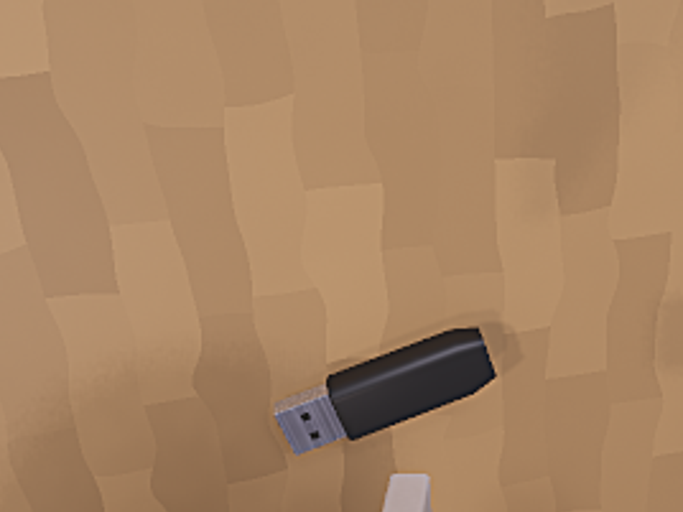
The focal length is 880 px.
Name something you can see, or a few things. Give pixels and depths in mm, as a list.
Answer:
- plug [386, 391]: 189 mm

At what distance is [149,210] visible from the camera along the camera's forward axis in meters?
0.178

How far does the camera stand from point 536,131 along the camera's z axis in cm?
17.5

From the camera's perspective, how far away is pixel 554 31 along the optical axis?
16.6 cm

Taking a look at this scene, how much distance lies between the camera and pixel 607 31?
0.167m

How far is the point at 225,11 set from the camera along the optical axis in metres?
0.162

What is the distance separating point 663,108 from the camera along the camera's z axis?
174 mm

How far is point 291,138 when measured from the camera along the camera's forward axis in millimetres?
173
